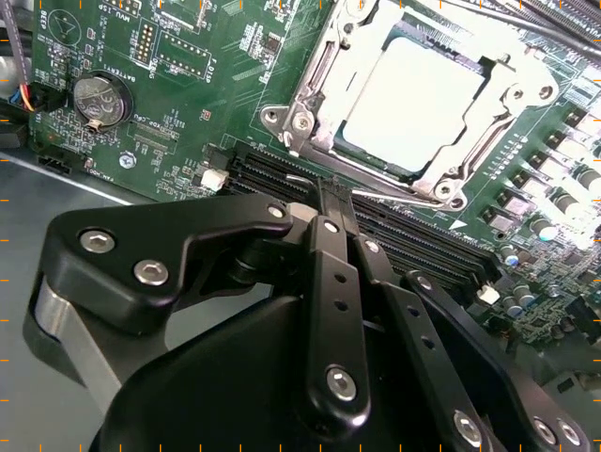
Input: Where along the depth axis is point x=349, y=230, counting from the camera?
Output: 13.1 centimetres
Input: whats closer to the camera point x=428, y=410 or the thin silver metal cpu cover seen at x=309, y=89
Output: point x=428, y=410
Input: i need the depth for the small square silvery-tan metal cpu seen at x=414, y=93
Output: 14.1 centimetres
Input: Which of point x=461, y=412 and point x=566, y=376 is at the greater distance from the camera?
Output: point x=566, y=376
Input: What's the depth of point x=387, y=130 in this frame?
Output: 14.9 centimetres
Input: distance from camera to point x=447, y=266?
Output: 19.1 centimetres
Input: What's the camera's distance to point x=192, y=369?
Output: 6.3 centimetres
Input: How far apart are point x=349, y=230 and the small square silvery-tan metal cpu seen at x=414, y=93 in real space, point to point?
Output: 5.9 centimetres
